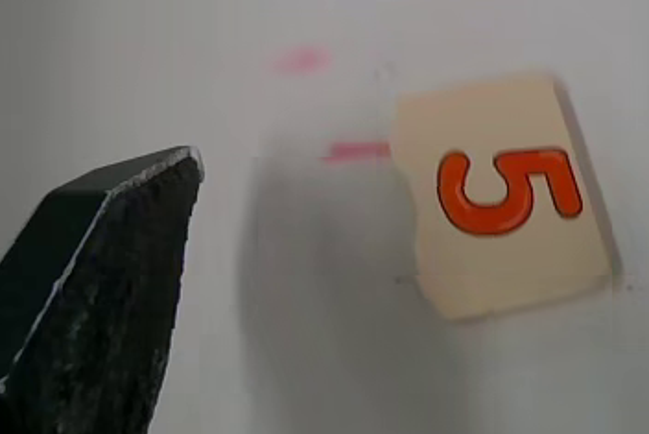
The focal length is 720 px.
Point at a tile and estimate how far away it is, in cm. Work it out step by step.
Location: (506, 218)
Edge pixels: (476, 83), (523, 306)
Span in pixels = √((523 − 476)² + (306 − 83)²) = 228 px
Physical span ≈ 3.6 cm
Depth = focal length × physical span / span in pixels = 720 × 3.6 / 228 = 11.4 cm
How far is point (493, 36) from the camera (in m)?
0.123
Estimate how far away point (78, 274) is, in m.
0.065
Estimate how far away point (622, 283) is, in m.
0.106
